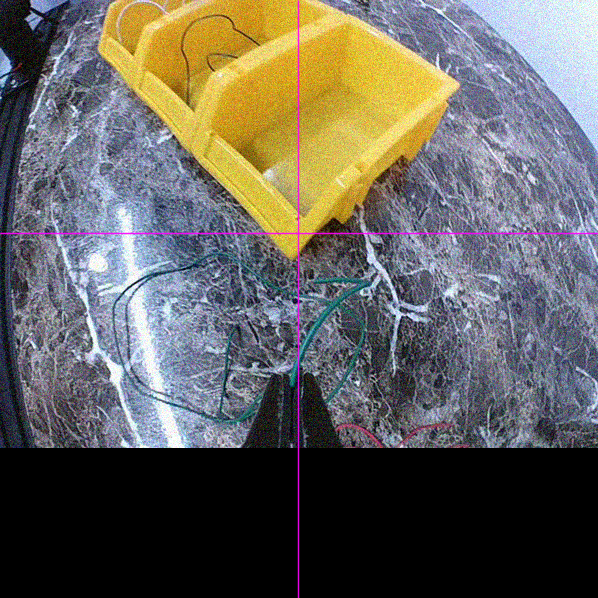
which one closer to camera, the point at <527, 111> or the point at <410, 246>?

the point at <410, 246>

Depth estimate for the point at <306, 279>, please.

23.1 cm

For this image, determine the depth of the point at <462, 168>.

26.8 cm

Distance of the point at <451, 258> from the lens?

23.5 cm

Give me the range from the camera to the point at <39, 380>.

19.4 cm

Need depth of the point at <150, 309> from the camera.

22.3 cm

